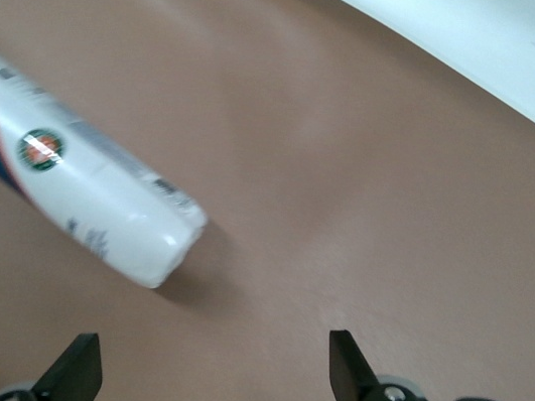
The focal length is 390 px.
alignment move for the can seen at <69, 168>? No need to be exact.
left 4 in and up 3 in
how far do the fingers have to go forward to get to the can seen at <69, 168>
No need to be exact.
about 4 in
